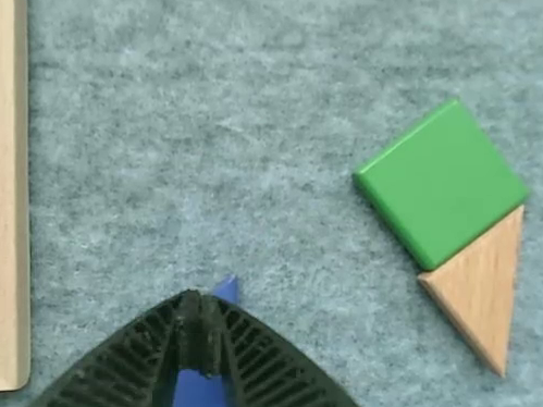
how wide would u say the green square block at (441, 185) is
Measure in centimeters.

About 3.6 cm

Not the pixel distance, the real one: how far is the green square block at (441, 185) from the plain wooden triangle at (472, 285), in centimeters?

About 2.9 cm

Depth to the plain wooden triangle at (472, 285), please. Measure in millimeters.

About 135 mm

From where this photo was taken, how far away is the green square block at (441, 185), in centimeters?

About 13.5 cm

